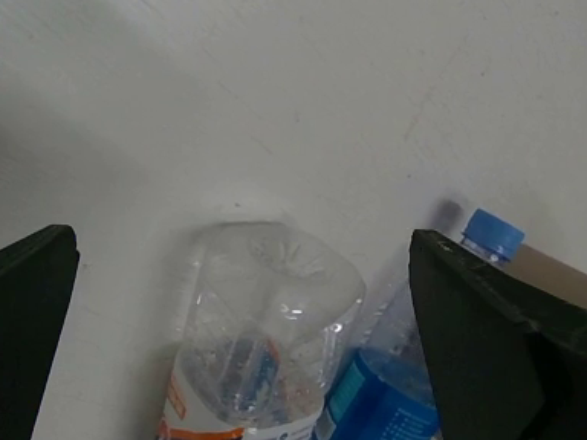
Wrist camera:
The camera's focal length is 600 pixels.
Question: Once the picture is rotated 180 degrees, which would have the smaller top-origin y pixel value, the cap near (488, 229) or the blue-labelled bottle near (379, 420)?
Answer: The blue-labelled bottle

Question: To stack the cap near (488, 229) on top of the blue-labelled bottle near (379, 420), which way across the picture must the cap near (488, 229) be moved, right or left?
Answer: Left

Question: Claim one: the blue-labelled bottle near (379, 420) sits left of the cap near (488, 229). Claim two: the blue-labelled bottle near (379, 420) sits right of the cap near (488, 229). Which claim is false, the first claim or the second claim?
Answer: The second claim

